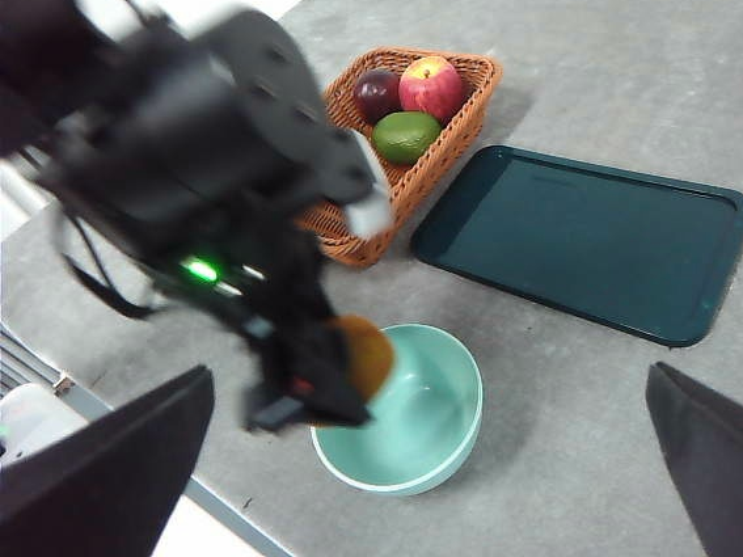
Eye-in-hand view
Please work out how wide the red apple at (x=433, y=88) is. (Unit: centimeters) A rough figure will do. approximately 7 cm
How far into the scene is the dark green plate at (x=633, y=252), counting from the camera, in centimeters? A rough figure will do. approximately 49 cm
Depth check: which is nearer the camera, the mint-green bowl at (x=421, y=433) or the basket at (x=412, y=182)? the mint-green bowl
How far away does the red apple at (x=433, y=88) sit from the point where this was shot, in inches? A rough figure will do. approximately 24 in
